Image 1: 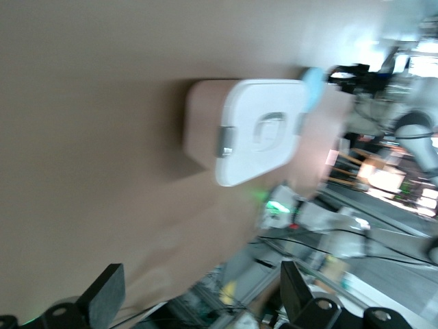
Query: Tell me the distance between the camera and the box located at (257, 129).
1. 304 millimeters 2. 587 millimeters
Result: 2.
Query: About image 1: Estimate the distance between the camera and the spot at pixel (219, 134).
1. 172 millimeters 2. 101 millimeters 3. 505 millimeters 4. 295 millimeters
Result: 3.
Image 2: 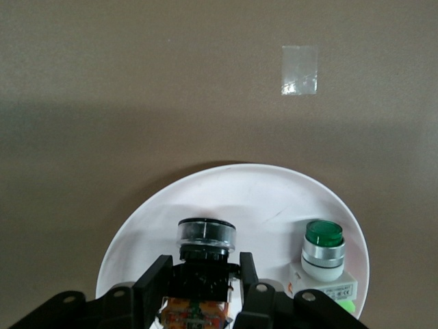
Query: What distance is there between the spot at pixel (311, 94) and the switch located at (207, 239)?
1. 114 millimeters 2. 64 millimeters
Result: 1.
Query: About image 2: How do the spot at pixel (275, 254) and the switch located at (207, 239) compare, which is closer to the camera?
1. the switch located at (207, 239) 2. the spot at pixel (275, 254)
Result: 1.
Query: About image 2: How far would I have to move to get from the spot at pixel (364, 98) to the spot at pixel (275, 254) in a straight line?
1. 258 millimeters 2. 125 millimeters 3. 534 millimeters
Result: 2.
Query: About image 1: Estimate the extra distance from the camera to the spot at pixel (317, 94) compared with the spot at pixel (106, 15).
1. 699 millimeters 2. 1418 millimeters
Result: 1.
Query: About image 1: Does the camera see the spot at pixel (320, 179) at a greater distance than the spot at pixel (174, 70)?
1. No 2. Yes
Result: 2.
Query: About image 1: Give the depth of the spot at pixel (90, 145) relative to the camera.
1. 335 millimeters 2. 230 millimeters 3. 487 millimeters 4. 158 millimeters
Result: 3.
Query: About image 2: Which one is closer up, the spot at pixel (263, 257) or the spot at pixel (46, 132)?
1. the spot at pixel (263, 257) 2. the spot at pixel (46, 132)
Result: 2.
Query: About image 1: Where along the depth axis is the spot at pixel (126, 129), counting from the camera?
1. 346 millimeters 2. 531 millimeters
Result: 2.
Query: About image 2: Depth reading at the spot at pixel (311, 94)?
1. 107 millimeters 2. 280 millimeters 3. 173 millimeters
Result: 3.
